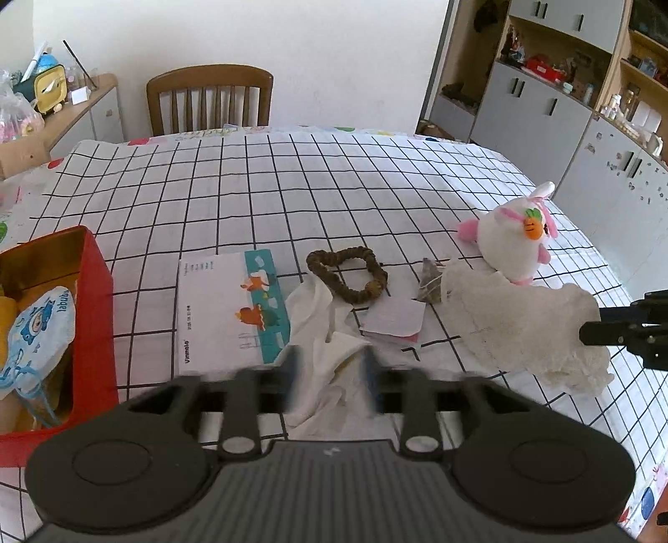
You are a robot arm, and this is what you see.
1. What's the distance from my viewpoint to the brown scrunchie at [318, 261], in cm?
Approx. 27.3 cm.
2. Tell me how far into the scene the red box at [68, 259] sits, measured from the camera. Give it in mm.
Approx. 220 mm.
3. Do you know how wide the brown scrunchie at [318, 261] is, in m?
Approx. 0.060 m.
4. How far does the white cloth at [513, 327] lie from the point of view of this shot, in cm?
Approx. 22.0 cm.
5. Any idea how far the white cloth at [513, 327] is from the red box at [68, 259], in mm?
Approx. 403 mm.
